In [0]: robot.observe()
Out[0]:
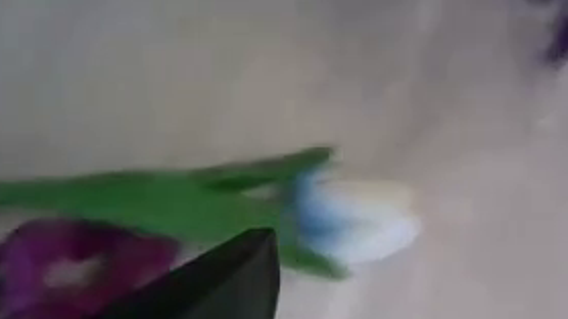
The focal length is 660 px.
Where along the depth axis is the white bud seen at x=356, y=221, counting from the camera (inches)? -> 8.7 inches
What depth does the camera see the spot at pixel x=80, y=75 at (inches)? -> 9.3 inches
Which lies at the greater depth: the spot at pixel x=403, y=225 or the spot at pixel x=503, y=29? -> The spot at pixel x=503, y=29
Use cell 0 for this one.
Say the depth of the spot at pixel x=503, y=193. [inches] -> 10.7 inches
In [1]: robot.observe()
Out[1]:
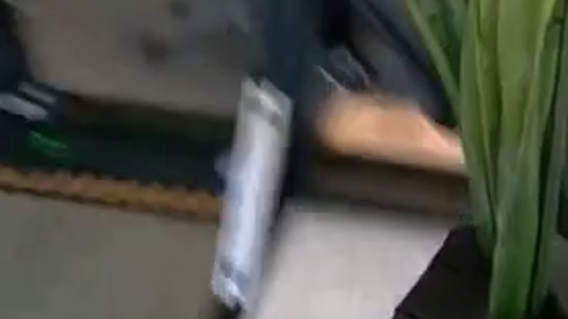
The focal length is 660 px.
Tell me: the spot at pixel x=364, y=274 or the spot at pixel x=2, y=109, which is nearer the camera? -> The spot at pixel x=364, y=274
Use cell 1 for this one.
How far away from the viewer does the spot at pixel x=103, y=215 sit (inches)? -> 21.4 inches
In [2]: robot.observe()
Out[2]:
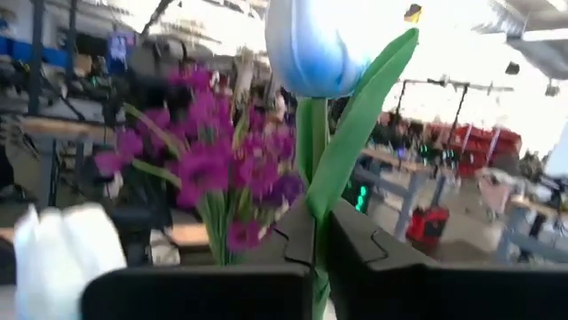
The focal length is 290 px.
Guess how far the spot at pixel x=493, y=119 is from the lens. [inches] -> 148.5 inches
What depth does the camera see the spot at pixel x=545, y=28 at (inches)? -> 138.9 inches
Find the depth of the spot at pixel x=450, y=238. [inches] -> 137.1 inches
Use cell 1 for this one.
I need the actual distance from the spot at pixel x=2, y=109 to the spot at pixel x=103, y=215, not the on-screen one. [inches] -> 5.0 inches
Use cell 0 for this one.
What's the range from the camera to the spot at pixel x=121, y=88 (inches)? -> 9.4 inches
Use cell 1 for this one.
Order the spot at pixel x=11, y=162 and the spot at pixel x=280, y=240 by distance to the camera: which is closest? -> The spot at pixel x=280, y=240
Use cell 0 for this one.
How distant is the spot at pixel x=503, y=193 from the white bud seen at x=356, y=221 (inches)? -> 3.4 inches
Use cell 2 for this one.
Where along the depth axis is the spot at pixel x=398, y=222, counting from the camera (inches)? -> 136.7 inches
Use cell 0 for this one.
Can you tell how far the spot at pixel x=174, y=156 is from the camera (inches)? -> 9.4 inches
